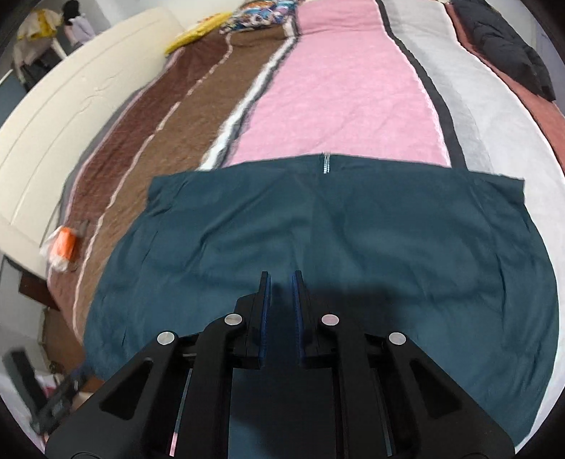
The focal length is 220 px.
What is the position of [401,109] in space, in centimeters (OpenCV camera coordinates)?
(19.0, -19.0, 27.6)

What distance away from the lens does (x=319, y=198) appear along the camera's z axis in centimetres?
16.3

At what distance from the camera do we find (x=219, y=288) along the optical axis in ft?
0.48

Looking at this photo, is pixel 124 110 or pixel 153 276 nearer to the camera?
pixel 153 276

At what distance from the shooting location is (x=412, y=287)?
0.385 feet

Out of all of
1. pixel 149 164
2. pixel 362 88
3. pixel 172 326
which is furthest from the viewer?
pixel 149 164

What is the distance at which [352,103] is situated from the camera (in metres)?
0.31

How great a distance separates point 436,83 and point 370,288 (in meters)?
0.46

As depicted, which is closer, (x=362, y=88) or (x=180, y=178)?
(x=180, y=178)

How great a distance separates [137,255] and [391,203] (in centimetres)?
23.4

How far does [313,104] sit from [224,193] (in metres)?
0.25

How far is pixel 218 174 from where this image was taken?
205mm

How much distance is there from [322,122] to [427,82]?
27.4 centimetres

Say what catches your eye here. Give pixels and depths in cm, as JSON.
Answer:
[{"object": "striped blanket", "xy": [337, 85], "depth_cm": 35.0}]

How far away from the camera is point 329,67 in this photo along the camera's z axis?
402mm

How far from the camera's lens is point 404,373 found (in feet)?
0.16

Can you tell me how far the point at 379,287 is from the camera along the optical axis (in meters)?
0.12

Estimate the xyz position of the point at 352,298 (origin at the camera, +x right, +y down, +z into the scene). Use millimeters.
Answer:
(43, 42, 126)
